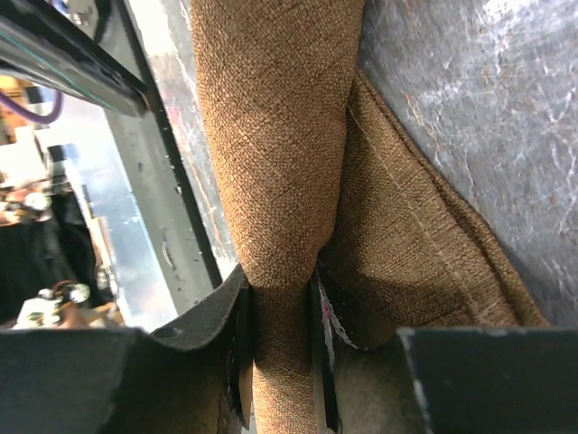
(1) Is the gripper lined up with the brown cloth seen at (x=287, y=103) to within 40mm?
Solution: No
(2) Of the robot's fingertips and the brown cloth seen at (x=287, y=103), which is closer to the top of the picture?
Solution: The brown cloth seen at (x=287, y=103)
